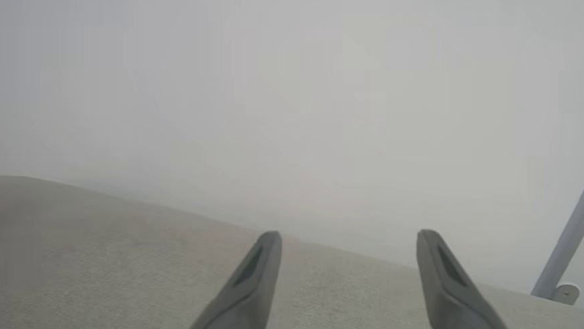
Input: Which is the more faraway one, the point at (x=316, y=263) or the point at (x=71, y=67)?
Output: the point at (x=71, y=67)
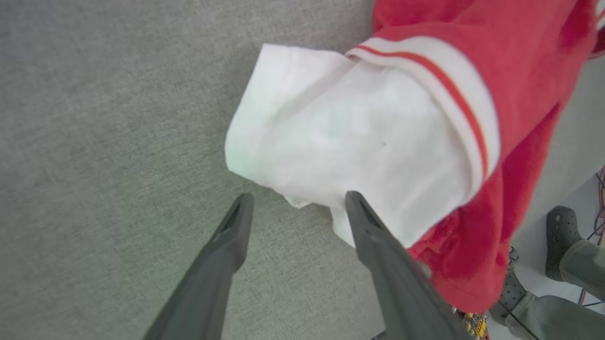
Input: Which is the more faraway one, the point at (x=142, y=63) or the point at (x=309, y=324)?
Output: the point at (x=309, y=324)
